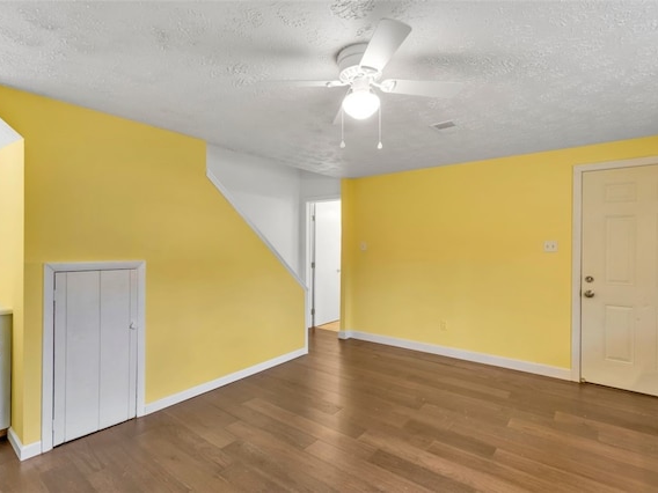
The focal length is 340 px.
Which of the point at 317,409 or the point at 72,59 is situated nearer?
the point at 72,59

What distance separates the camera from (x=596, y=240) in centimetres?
348

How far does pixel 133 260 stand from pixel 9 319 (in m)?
0.86

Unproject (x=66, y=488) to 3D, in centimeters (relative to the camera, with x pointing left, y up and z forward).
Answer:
(150, -139, 192)

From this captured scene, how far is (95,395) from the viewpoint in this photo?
2474 millimetres

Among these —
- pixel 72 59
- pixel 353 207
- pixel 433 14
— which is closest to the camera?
pixel 433 14

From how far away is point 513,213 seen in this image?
388 cm

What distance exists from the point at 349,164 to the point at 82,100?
8.95 feet

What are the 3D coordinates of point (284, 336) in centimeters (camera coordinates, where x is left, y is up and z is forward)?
(53, -106, 405)

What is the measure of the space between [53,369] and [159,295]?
839mm

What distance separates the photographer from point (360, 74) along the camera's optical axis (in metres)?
1.76

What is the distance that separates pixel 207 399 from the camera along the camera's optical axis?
3032 mm

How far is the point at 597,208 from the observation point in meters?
3.46

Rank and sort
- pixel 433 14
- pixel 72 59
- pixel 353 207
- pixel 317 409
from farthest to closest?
pixel 353 207 > pixel 317 409 > pixel 72 59 > pixel 433 14

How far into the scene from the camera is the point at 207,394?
3144 mm

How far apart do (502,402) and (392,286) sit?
1987 millimetres

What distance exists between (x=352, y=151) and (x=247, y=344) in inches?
91.1

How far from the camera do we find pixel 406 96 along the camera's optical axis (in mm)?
2293

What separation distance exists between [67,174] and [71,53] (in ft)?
3.07

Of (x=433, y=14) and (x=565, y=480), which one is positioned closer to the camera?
(x=433, y=14)

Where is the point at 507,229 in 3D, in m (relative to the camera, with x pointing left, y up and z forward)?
(-1.99, 0.19, 3.92)

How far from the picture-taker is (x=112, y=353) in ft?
8.39

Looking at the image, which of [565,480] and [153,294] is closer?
[565,480]
